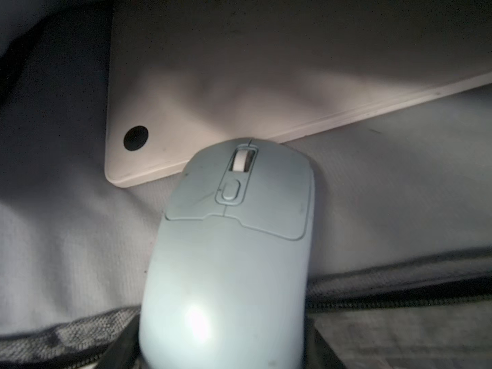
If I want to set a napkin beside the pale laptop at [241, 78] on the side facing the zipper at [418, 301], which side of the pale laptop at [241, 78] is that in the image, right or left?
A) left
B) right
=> B
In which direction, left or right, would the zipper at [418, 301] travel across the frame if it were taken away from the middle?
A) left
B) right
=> B
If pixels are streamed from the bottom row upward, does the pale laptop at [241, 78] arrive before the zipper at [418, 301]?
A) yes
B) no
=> B
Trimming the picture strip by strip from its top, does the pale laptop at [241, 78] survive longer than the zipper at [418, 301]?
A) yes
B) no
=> B
